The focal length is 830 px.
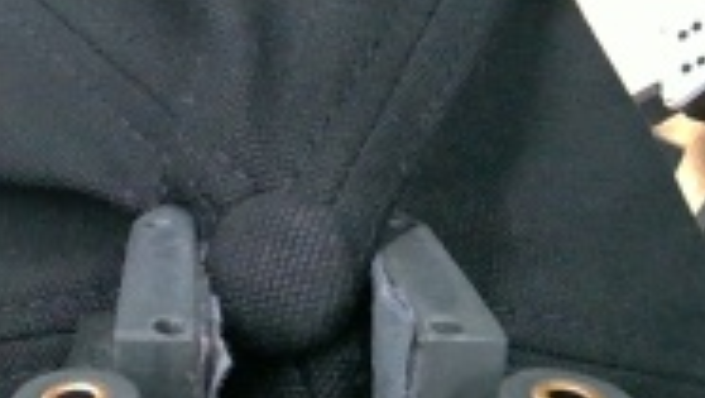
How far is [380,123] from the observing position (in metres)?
0.111

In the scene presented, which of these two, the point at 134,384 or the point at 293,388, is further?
the point at 293,388

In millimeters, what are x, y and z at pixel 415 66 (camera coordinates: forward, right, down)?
(118, 8, -18)

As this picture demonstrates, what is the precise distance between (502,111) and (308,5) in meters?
0.032

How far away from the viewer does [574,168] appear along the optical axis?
12.9 cm

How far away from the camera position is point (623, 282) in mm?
119

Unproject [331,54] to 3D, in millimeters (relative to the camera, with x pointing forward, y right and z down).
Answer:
(119, -3, -20)

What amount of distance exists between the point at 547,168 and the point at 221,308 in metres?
0.057

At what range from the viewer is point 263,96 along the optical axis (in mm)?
113

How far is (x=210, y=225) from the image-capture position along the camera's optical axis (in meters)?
0.101

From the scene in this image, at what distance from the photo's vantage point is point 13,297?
0.103 meters

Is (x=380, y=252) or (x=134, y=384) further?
(x=380, y=252)

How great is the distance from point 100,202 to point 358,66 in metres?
0.040

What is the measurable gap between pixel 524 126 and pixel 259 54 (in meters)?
0.041

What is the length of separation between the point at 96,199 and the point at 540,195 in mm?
62

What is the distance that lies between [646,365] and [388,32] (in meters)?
0.056

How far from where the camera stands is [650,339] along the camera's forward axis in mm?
114

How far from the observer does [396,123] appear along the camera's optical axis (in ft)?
0.363

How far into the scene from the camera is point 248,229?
0.319 feet

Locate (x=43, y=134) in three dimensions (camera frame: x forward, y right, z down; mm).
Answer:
(113, -44, -9)

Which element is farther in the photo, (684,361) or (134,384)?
(684,361)
